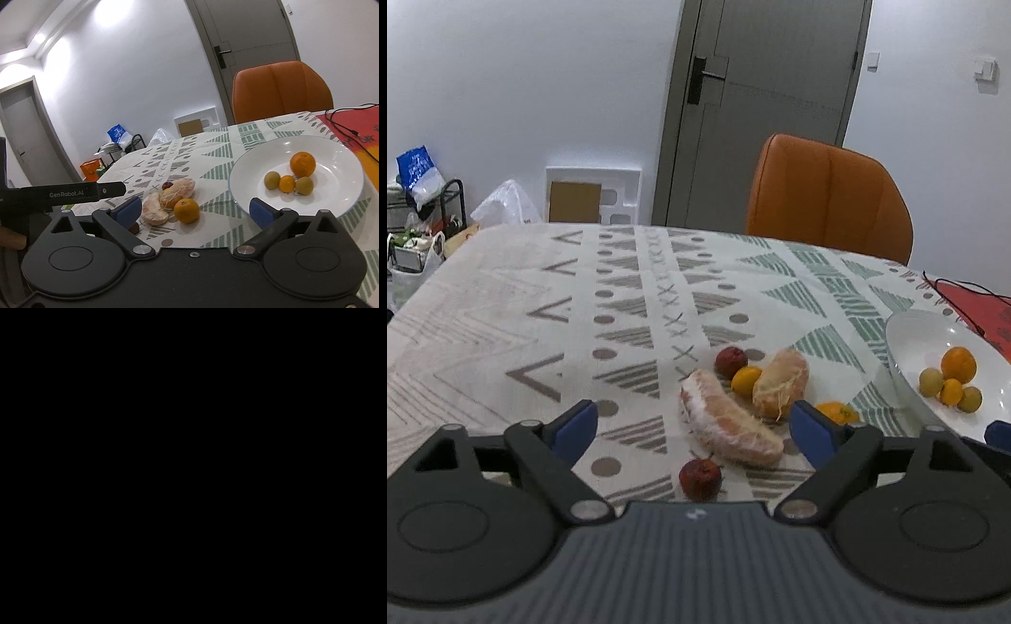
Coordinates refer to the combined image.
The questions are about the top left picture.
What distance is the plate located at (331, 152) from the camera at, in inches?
About 9.0 in.
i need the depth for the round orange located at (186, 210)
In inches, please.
About 9.7 in.
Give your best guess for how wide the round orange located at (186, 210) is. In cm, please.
About 4.0 cm.
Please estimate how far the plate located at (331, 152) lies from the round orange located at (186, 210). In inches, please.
About 10.0 in.
